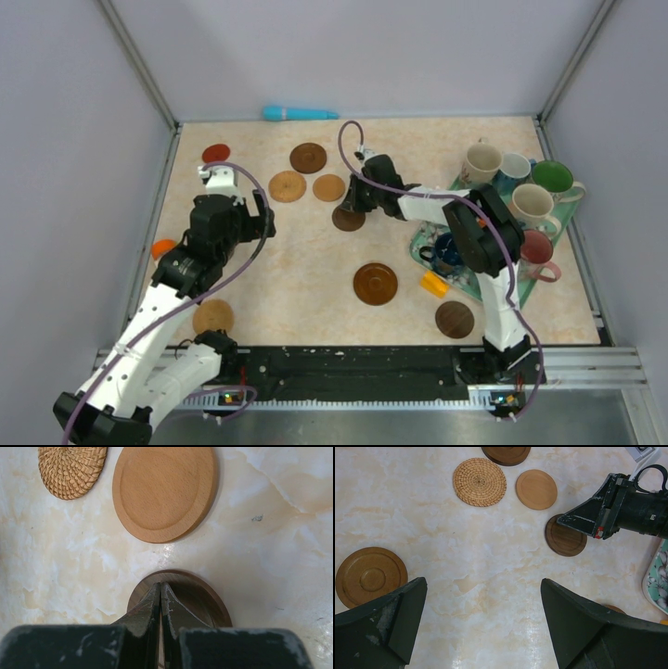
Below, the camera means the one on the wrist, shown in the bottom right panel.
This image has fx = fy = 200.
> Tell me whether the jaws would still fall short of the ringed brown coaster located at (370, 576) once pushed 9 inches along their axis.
no
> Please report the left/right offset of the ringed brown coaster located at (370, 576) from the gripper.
0.18 meters to the left
